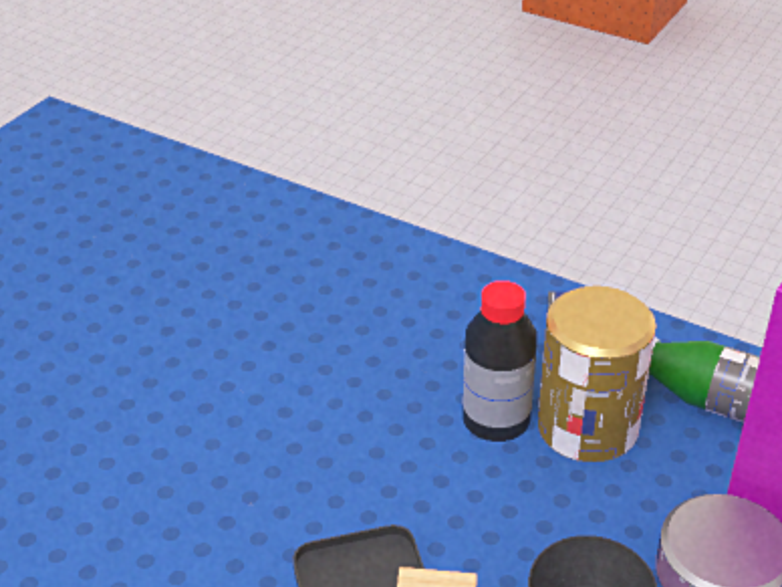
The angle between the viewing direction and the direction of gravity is 50°.
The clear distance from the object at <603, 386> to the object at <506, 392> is 5 mm.
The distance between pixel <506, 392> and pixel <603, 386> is 73 mm.
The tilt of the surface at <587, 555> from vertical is 33°.
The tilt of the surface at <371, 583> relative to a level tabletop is 0°.
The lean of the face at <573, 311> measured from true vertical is 90°.
